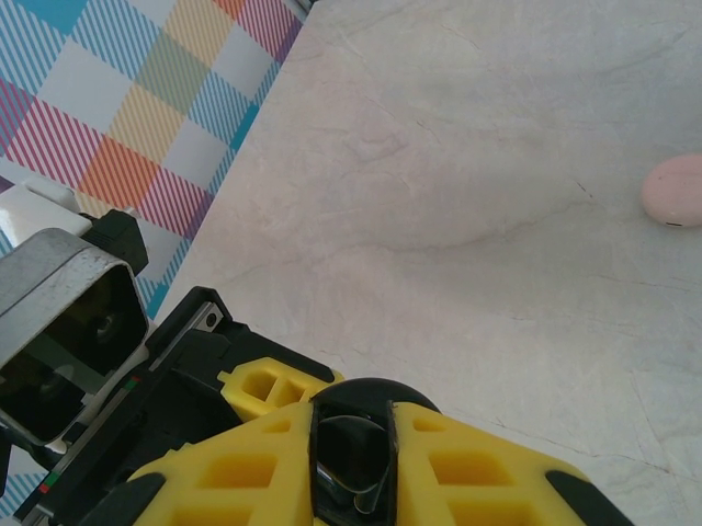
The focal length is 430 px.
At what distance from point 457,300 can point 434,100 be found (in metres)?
0.230

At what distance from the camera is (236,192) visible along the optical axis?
647 millimetres

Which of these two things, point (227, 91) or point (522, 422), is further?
point (227, 91)

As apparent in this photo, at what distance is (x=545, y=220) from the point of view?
1.132 feet

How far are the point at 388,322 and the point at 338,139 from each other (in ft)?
0.845

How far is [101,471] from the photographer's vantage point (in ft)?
0.421

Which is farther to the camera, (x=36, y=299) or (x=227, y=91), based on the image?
(x=227, y=91)

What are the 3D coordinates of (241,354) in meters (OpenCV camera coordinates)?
(-0.037, 0.032, 0.154)

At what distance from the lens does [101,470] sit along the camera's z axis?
0.128 meters

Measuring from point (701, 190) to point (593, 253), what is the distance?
2.87 inches

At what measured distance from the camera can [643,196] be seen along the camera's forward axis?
0.294 metres

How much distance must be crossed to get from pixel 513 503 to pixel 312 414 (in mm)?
39

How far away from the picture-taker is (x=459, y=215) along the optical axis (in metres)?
0.396

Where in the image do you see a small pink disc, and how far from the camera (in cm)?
(674, 190), 27.9 cm

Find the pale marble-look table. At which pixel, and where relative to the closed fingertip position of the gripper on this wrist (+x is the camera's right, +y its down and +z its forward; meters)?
(461, 166), offset (0.109, -0.130, 0.321)

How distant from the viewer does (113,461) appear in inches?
5.17

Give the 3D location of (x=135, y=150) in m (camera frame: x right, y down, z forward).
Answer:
(-0.314, -0.170, 0.639)

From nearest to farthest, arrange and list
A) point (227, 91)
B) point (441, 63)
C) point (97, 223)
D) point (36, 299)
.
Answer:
point (36, 299), point (97, 223), point (441, 63), point (227, 91)

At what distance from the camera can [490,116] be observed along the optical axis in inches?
16.24
